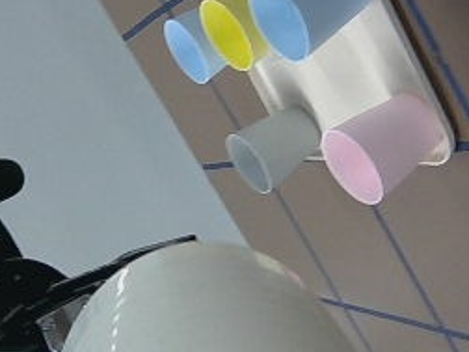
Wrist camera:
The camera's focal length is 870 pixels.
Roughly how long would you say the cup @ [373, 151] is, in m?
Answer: 0.103 m.
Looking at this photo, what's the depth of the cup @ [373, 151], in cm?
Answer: 71.7 cm.
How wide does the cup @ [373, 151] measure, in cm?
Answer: 6.5 cm.
